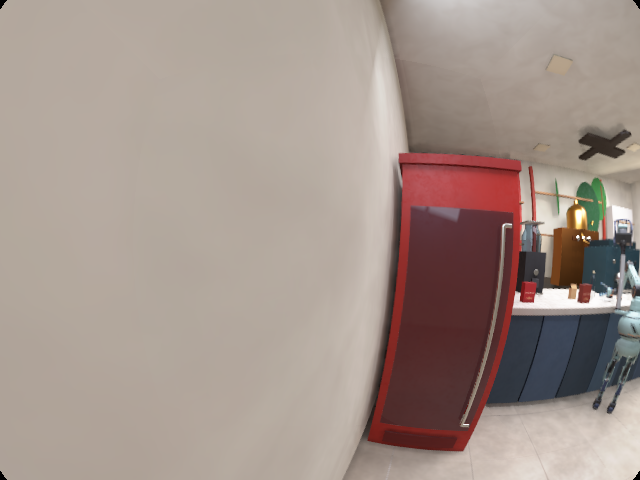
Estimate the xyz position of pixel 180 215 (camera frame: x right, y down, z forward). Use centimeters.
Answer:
(-8.4, -1.5, 12.6)

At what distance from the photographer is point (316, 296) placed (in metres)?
0.332

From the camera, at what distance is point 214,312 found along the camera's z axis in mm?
156

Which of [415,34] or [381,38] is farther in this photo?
[415,34]

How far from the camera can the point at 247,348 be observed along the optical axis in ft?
0.627

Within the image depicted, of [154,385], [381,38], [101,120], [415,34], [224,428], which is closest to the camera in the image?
[101,120]

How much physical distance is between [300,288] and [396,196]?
52.73 inches

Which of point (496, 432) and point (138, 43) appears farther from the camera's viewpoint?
point (496, 432)

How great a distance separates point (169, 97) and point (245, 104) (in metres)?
0.074

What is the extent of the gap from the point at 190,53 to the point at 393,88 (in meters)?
1.746

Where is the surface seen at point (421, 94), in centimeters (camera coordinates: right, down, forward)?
(123.9, -177.6, 234.4)

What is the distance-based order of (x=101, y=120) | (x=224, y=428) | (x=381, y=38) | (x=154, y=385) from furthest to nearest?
(x=381, y=38), (x=224, y=428), (x=154, y=385), (x=101, y=120)

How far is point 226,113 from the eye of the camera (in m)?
0.150

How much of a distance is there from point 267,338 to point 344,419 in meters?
0.639

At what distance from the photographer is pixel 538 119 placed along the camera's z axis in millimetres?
1961

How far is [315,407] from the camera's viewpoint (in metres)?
0.361

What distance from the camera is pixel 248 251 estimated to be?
19.1cm

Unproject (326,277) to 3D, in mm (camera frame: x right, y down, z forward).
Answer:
(10, 58, 364)

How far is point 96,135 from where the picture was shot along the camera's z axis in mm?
69

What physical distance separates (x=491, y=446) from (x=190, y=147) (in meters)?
2.122

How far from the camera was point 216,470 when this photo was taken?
13.3 centimetres

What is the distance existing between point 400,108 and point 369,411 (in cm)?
271.9

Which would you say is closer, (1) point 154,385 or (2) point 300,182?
(1) point 154,385
